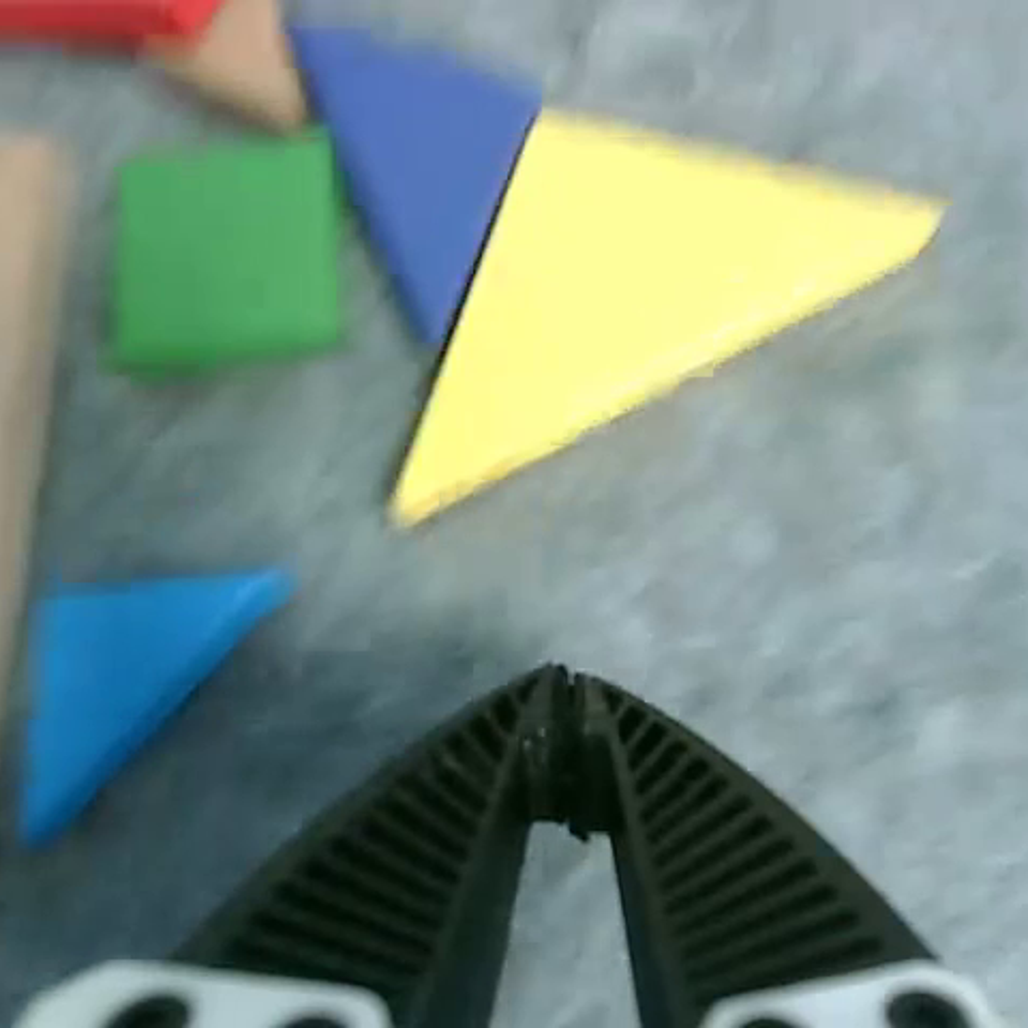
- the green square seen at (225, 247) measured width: 1.5 in
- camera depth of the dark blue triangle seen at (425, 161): 6.3 in
